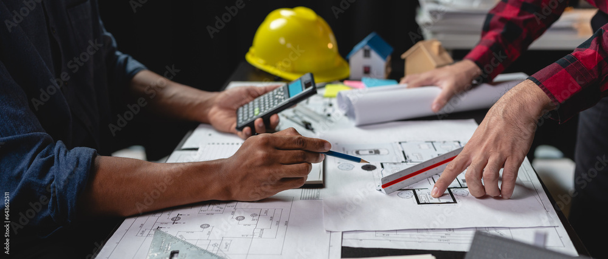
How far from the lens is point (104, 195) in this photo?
0.69 meters

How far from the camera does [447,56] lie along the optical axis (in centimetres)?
130

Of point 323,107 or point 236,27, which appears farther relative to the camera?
point 236,27

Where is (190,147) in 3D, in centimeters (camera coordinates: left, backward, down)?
(26, -97, 4)

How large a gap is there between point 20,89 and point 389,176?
0.67 meters

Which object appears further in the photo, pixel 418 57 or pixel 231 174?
pixel 418 57

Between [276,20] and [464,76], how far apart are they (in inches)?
25.7

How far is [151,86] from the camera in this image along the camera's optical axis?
1.19 meters

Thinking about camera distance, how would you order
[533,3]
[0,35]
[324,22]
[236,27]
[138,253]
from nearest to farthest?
[138,253]
[0,35]
[533,3]
[324,22]
[236,27]

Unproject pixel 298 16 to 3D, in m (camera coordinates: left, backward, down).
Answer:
(0.02, -1.40, -0.38)

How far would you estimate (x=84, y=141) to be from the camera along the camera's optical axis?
1054 millimetres

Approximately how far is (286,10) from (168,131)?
0.83 m

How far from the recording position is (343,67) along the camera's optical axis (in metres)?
1.50

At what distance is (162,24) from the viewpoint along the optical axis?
2.01m

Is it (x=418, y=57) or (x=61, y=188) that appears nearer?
(x=61, y=188)

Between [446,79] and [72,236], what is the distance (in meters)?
0.94

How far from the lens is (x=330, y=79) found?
141 centimetres

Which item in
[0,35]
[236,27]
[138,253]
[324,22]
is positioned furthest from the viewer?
[236,27]

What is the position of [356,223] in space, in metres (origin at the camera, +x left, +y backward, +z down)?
(-0.08, -0.66, 0.15)

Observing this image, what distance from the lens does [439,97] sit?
3.56 feet

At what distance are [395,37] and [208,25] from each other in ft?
3.17

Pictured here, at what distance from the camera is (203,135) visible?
41.1 inches

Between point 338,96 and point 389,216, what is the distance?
519 mm
